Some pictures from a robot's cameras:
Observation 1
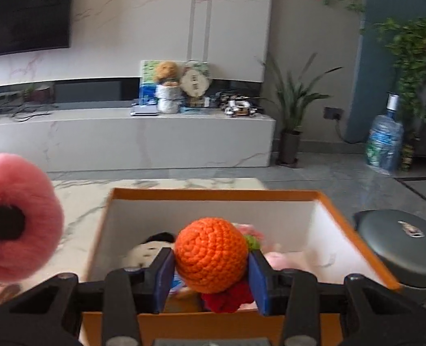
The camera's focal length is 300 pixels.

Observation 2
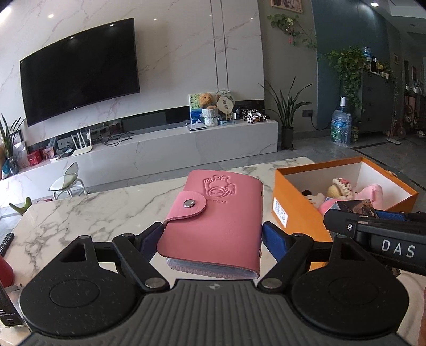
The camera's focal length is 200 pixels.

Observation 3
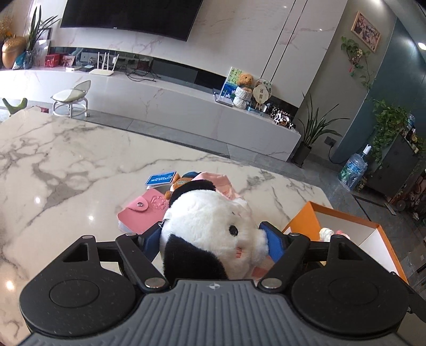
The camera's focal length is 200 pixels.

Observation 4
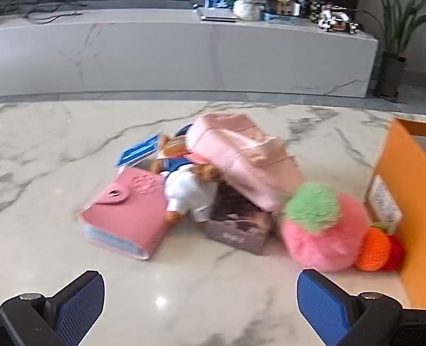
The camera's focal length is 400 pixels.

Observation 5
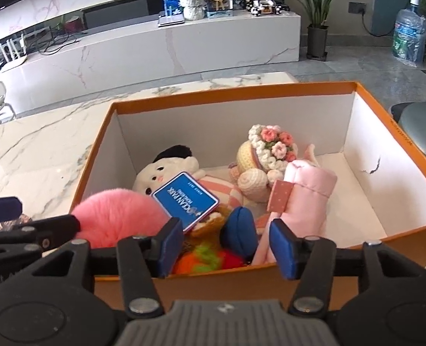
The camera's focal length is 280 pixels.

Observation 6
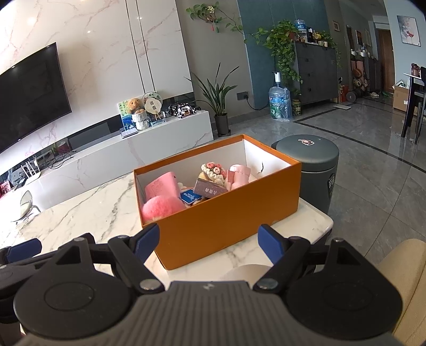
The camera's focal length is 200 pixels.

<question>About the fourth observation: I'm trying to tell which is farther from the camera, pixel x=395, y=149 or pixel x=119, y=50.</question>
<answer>pixel x=119, y=50</answer>
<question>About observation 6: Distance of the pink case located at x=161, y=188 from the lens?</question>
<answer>around 40 cm</answer>
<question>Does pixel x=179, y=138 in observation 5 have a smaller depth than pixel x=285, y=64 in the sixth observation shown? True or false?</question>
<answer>true</answer>
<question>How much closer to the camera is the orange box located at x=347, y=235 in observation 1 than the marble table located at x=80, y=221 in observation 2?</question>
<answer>13 cm</answer>
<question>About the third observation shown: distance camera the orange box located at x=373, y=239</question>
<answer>around 39 cm</answer>
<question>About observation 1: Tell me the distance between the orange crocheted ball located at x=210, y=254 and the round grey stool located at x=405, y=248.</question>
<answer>around 54 cm</answer>
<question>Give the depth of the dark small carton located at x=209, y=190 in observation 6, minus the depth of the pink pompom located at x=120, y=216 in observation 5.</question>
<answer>17 cm</answer>
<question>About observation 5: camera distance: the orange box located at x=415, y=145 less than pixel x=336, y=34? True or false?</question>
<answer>true</answer>
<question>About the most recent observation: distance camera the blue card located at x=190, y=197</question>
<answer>around 38 cm</answer>
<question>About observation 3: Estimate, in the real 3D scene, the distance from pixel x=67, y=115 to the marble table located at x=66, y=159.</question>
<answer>around 115 cm</answer>
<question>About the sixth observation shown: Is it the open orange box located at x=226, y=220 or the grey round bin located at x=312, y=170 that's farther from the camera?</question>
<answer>the grey round bin</answer>
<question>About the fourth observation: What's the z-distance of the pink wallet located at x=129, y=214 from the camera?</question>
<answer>around 37 cm</answer>
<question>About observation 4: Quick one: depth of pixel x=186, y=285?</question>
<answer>around 33 cm</answer>
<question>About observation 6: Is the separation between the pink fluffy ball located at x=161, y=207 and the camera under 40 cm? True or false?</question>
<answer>true</answer>
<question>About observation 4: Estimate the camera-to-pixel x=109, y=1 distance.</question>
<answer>around 163 cm</answer>
